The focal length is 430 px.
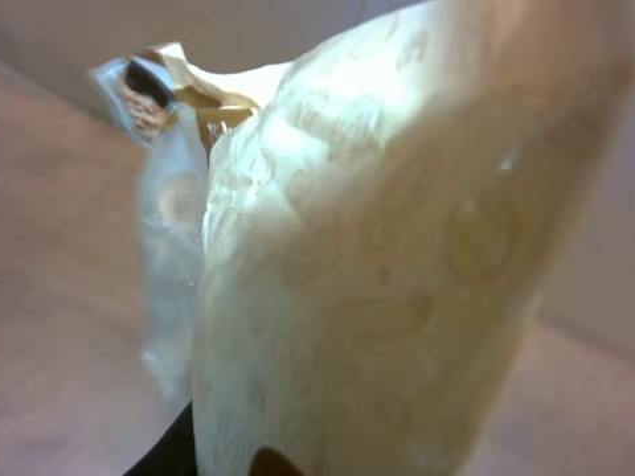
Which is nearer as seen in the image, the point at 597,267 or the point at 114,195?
the point at 597,267

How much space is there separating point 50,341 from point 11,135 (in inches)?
8.56

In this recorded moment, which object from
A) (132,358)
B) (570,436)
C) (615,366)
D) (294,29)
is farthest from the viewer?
(615,366)

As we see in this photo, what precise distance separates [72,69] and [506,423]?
490mm

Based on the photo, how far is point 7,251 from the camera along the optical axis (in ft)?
1.123

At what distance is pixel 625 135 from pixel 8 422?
16.64 inches

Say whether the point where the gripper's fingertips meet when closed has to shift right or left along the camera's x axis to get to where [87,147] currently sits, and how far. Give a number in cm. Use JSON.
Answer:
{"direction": "left", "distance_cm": 21.7}

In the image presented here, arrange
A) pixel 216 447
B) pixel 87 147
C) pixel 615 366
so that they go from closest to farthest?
pixel 216 447 < pixel 615 366 < pixel 87 147

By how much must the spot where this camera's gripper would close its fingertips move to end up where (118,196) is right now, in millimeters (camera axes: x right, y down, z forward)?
(-177, -72, 287)

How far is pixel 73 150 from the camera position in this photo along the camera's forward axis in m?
0.399

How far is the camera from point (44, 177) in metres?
0.380

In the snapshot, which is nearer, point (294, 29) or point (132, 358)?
point (294, 29)

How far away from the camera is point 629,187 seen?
10.11 inches

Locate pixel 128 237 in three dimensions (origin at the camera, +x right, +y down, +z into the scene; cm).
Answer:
(-16.4, -0.1, 36.5)

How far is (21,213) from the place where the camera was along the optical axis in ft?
1.181

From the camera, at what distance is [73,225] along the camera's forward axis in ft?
1.188

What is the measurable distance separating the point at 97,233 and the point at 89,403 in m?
0.141

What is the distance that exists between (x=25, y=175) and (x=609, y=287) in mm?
499

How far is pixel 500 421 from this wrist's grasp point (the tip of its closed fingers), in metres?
0.302

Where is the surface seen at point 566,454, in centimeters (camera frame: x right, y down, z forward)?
(18.9, 16.4, 33.3)

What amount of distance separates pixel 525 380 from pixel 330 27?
1.008ft

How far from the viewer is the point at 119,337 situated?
32.4cm

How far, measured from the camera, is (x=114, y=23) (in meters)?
0.320

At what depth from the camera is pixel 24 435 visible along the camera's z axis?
28.4 cm

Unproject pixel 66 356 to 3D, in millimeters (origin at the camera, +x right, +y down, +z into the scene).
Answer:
(-188, 89, 312)

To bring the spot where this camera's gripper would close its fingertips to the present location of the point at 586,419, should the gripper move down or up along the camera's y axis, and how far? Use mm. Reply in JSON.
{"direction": "down", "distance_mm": 109}

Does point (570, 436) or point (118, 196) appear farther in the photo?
point (118, 196)
